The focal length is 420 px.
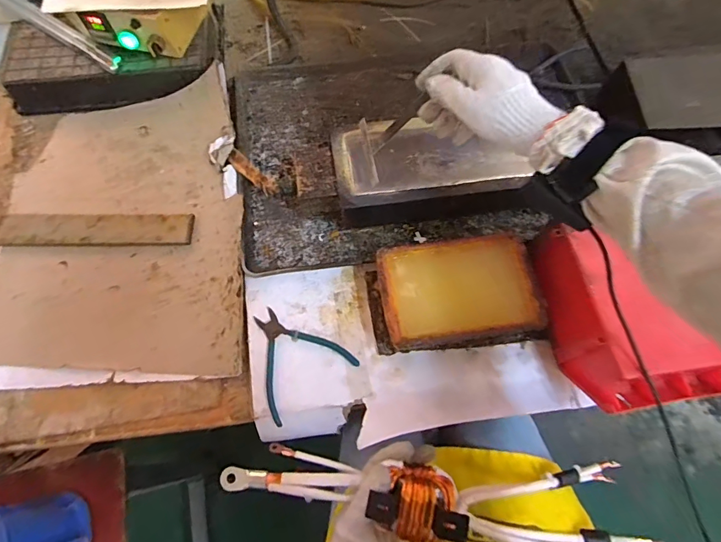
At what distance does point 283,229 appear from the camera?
2.115 feet

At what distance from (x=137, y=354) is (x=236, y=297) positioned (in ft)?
0.527

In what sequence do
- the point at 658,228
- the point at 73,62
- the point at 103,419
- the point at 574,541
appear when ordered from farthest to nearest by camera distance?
the point at 73,62 > the point at 103,419 > the point at 574,541 > the point at 658,228

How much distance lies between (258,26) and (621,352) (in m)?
0.833

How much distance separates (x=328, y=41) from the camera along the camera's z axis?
798 millimetres

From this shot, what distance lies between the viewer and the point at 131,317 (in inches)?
24.44

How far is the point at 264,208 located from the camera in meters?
0.655

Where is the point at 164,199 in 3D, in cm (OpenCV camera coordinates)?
(-32.4, -12.1, 68.0)

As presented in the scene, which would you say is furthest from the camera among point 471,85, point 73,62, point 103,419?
point 73,62

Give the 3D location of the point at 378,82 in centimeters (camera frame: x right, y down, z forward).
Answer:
(3.1, -34.2, 73.5)

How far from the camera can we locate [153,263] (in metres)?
0.645

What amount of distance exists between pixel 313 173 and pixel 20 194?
0.510 m

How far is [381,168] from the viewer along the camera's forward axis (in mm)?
583

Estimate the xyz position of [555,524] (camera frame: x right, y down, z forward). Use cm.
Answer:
(23.1, 29.8, 52.8)

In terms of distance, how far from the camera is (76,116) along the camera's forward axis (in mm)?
747

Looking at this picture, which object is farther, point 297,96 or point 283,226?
point 297,96

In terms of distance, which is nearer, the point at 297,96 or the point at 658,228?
the point at 658,228

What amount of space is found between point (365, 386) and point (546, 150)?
0.365 metres

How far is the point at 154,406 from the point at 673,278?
0.605 m

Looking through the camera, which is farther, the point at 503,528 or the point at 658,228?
the point at 503,528

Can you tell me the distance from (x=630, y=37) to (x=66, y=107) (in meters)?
1.102

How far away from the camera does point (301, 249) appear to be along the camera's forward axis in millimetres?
631

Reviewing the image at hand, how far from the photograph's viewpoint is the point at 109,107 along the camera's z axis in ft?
2.444
